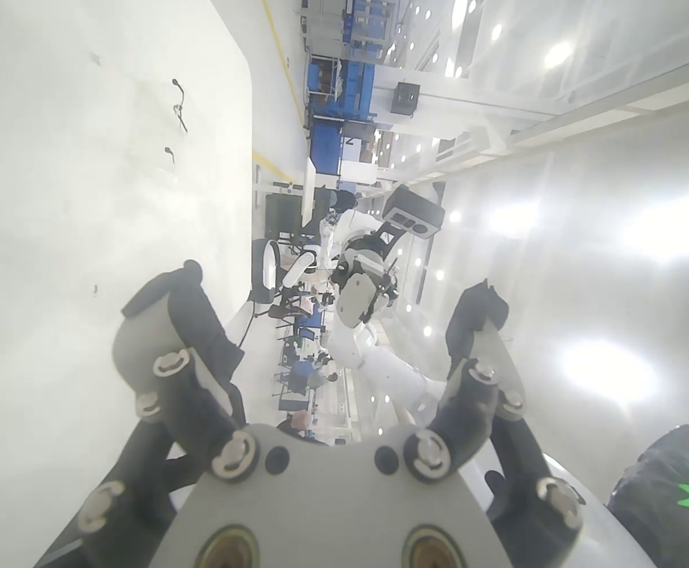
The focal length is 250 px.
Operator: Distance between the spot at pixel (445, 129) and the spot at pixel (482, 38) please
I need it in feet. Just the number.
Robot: 7.2
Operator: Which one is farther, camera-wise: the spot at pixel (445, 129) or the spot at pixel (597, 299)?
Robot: spot at pixel (445, 129)
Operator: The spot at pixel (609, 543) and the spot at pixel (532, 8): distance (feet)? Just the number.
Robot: 32.1
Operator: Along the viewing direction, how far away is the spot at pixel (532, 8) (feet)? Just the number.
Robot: 19.6
